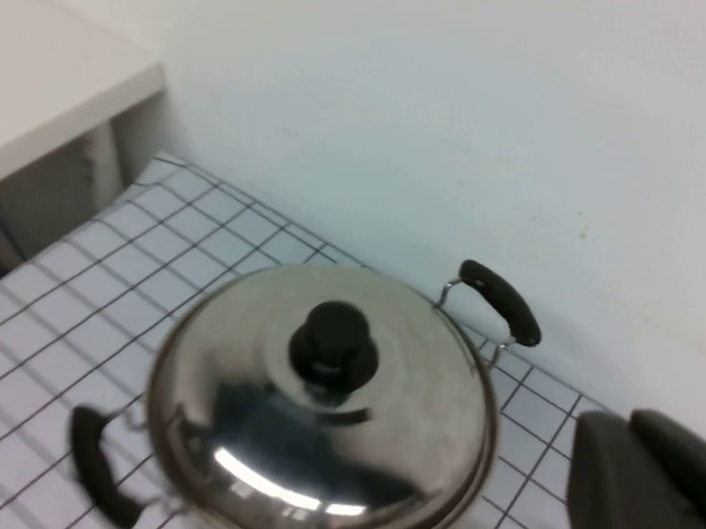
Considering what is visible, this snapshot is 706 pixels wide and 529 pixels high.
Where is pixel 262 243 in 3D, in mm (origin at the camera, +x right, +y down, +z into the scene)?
(-92, -21, 693)

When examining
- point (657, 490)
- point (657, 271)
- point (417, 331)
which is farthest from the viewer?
point (657, 271)

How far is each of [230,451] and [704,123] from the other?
36.6cm

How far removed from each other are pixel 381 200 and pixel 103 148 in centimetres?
34.9

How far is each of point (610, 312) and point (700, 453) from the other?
52.0cm

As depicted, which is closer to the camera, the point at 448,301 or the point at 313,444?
the point at 313,444

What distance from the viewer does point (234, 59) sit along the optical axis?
0.685m

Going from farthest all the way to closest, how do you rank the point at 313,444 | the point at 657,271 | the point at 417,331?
the point at 657,271 → the point at 417,331 → the point at 313,444

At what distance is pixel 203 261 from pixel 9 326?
17.4cm

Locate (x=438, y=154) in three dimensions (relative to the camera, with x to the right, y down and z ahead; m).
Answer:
(0.075, -0.096, 0.602)

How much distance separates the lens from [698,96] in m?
0.447

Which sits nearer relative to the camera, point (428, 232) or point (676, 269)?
point (676, 269)

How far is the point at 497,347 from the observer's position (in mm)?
676

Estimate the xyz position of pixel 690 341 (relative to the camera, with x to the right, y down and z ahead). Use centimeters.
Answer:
(27.3, 6.3, 55.8)

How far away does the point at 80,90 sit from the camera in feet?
2.343

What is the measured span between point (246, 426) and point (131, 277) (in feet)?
0.955

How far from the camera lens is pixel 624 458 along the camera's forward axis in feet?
0.316

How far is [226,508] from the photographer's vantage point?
381 mm

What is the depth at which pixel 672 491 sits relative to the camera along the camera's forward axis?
8.8 cm

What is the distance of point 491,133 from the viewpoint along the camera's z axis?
1.826 feet

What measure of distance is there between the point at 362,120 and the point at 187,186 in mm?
217

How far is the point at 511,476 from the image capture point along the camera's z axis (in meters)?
0.576

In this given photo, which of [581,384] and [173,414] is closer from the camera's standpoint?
[173,414]
